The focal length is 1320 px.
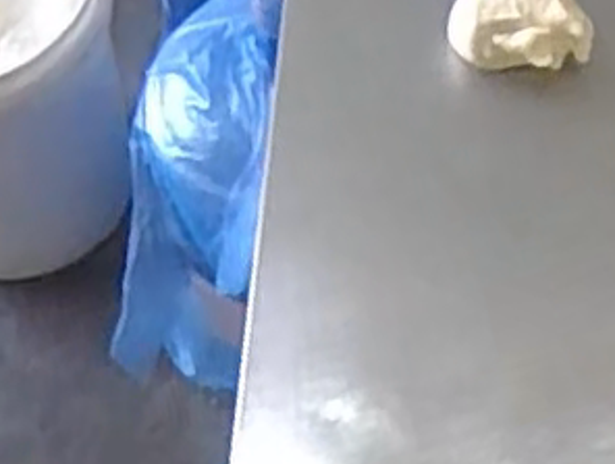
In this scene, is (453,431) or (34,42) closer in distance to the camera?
(453,431)

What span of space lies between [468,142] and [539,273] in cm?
7.7

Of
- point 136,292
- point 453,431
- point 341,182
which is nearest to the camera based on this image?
point 453,431

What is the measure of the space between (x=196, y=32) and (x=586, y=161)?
2.076 ft

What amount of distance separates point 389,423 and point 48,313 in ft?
3.32

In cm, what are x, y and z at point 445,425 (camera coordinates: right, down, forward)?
(5.5, 7.7, 52.9)

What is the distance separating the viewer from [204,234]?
110.3 centimetres

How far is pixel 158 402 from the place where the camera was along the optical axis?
4.685 feet

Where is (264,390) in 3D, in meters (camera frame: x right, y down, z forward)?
(-0.017, 0.063, 0.529)

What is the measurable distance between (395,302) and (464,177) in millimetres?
74

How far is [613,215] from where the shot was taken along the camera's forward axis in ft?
1.92

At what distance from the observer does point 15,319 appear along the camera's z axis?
1.51m

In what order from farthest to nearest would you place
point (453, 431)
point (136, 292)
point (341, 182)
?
point (136, 292) → point (341, 182) → point (453, 431)

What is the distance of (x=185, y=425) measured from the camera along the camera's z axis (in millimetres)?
1415

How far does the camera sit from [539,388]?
1.764ft

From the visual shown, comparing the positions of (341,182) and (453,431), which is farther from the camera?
(341,182)

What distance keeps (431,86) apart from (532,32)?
0.06m

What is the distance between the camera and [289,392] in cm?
52.9

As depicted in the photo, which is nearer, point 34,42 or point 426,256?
point 426,256

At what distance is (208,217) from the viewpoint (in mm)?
1105

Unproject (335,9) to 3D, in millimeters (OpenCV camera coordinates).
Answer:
(16, -130, 766)

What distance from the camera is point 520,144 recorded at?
610mm

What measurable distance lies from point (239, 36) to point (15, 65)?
9.33 inches
